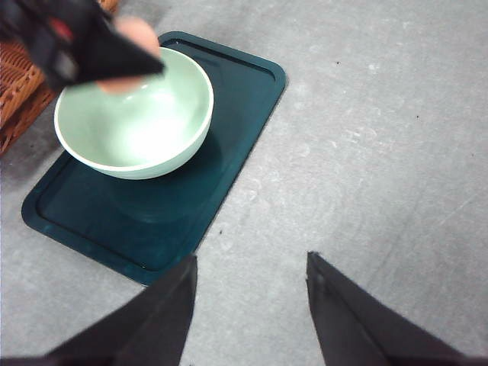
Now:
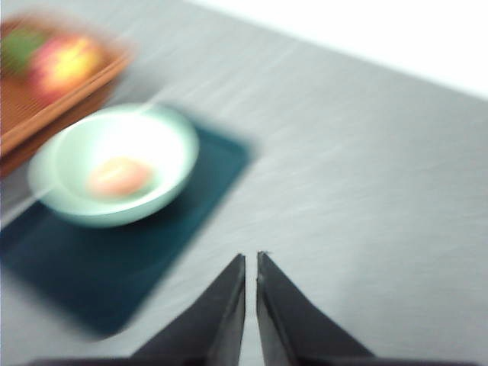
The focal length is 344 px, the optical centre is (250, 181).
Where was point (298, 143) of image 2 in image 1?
[340, 56]
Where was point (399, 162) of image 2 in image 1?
[461, 68]
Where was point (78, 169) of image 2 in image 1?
[100, 115]
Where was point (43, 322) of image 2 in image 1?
[97, 278]
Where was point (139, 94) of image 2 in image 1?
[149, 13]
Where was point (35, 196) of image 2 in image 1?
[61, 147]
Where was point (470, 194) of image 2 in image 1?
out of view
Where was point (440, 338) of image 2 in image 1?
out of view
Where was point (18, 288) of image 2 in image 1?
[65, 246]
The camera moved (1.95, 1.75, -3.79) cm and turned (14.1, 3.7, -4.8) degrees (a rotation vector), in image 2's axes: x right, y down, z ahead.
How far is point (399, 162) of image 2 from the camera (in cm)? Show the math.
In image 1: (461, 68)
Lens distortion: small
Without the rotation = (461, 68) rotated by (-14.1, -3.7, 4.8) degrees = (428, 174)
Parallax in x = 428 - 399 = 29 px
Pixels from centre = 428 - 250 = 178 px
Depth = (focal length · move right - pixels from centre · move ahead) / parallax = (344 · 1.95 - 178 · (-3.79)) / 29 = (670.8 - (-674.62)) / 29 = 1345.42 / 29 = 46.4 cm
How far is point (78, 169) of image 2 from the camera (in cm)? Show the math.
In image 1: (100, 115)
Lens distortion: small
Without the rotation = (100, 115) rotated by (-14.1, -3.7, 4.8) degrees = (79, 186)
Parallax in y = 186 - 169 = 17 px
Pixels from centre = 186 - 181 = 5 px
Depth = (focal length · move down - pixels from centre · move ahead) / parallax = (344 · 1.75 - 5 · (-3.79)) / 17 = (602 - (-18.95)) / 17 = 620.95 / 17 = 36.5 cm
